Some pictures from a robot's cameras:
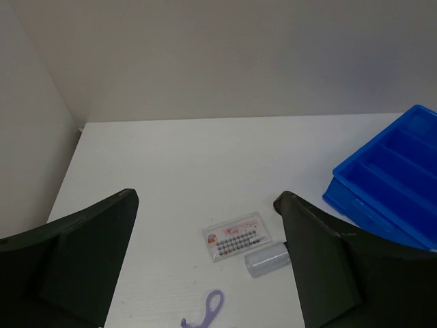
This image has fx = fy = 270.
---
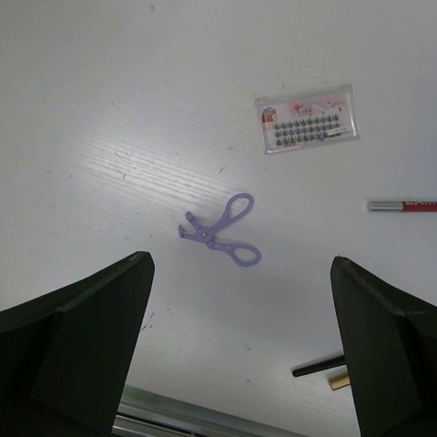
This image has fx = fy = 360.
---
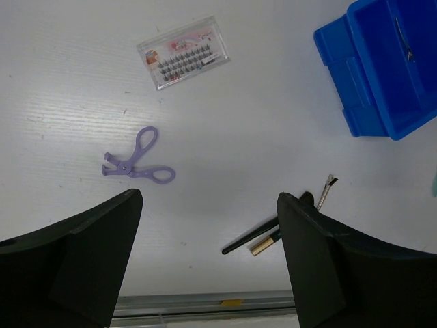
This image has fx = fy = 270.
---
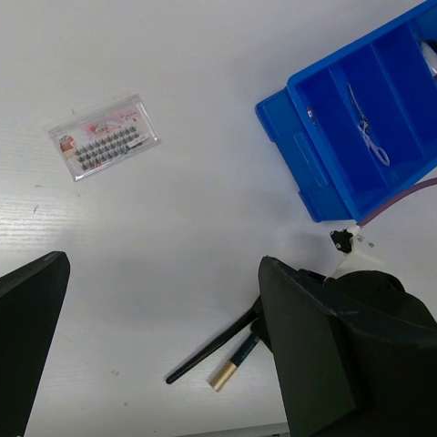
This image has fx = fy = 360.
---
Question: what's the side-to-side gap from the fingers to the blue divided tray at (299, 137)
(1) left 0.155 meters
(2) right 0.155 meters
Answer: 2

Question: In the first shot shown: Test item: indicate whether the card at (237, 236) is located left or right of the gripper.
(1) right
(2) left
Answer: 1

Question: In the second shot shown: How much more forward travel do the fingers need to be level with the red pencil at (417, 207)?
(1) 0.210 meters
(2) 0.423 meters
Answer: 1

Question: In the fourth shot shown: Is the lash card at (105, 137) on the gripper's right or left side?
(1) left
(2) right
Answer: 1

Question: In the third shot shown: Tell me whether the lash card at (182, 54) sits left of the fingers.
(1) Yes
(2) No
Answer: 1

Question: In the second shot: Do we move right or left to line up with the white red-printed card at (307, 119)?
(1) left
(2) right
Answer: 2

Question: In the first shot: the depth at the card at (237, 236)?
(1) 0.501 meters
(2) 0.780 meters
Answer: 1

